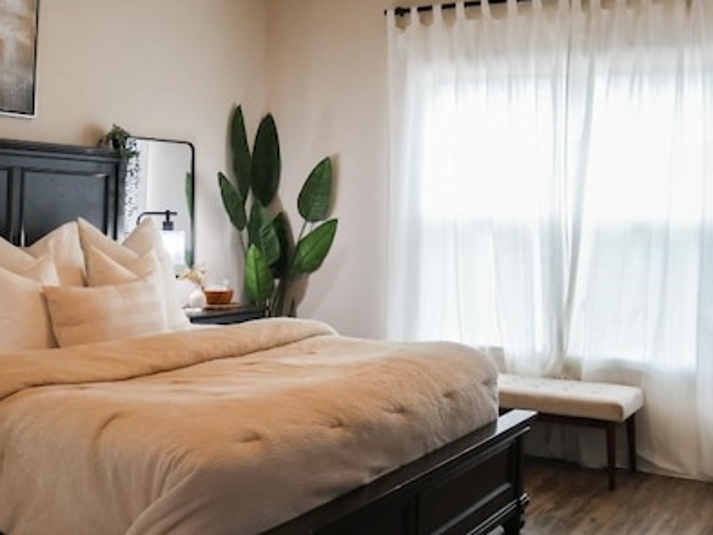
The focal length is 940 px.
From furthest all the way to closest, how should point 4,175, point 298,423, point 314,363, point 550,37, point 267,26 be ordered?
1. point 267,26
2. point 550,37
3. point 4,175
4. point 314,363
5. point 298,423

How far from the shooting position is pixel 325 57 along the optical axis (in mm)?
5823

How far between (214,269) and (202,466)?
354cm

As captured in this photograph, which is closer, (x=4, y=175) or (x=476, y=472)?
(x=476, y=472)

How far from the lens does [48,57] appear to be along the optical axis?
4.52 meters

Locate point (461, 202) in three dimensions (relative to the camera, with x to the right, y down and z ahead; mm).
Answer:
(589, -366, 5282)

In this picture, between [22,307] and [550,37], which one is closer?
[22,307]

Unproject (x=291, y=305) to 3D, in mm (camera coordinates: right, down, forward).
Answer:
(-416, 242, 5991)

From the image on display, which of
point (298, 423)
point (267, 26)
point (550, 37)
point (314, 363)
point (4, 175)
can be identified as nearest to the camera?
point (298, 423)

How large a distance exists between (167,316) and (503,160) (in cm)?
208

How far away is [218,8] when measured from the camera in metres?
5.62

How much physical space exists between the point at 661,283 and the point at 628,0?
1470 mm

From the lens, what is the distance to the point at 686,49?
15.4 ft

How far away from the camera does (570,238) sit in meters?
4.97

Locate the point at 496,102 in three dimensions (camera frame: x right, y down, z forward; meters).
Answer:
(0.77, -0.91, 5.17)

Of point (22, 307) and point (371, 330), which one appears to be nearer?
point (22, 307)

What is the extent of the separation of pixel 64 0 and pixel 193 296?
1630mm

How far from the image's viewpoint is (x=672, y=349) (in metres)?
4.78

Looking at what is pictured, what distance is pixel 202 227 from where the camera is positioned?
219 inches

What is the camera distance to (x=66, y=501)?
7.92 ft

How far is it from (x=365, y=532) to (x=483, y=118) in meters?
2.99

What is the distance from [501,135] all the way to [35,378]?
3.16 m

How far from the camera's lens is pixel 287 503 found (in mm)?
2473
